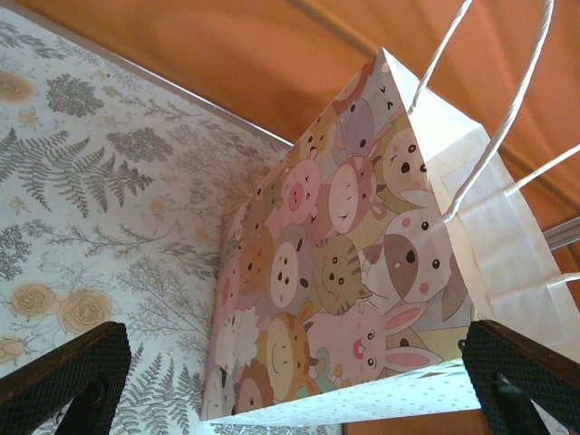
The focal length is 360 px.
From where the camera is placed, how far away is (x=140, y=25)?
464 mm

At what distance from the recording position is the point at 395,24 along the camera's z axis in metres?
0.462

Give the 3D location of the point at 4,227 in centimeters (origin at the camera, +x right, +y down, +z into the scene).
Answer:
(-24.4, 0.9, 29.9)

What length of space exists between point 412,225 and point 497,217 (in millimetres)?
138

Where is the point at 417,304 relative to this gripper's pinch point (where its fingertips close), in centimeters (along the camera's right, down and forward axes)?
(5.7, 0.8, 6.8)

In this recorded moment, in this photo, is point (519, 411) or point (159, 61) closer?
point (519, 411)

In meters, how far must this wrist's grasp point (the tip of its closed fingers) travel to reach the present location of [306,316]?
0.137

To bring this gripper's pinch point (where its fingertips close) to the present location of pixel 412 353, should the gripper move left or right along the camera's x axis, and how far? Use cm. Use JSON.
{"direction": "right", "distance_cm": 5.4}

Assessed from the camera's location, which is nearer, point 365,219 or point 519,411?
point 519,411

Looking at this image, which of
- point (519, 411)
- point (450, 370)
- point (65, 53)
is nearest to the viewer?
point (519, 411)

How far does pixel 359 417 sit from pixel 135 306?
0.720 feet

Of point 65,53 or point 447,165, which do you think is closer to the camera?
point 447,165

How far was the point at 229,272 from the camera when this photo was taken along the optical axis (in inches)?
13.71

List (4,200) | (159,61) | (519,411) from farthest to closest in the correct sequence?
1. (159,61)
2. (4,200)
3. (519,411)

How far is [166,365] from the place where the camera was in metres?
0.317

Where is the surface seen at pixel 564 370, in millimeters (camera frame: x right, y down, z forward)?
(50, 28, 63)

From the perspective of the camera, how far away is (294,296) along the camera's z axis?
245 mm

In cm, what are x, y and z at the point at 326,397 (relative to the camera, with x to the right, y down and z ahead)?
(2.2, 10.8, 20.9)

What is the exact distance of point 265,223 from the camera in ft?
1.051

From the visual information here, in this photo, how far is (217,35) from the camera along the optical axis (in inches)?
18.68

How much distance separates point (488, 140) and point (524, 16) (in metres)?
0.295

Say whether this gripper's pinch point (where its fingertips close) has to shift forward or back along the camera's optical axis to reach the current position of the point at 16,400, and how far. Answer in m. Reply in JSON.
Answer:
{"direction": "back", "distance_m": 0.036}

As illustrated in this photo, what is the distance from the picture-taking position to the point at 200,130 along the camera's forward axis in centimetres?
48.5

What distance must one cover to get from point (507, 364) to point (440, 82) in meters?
0.540

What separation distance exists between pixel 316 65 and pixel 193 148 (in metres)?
0.214

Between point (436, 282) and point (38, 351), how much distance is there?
29.4 centimetres

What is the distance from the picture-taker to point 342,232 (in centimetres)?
22.2
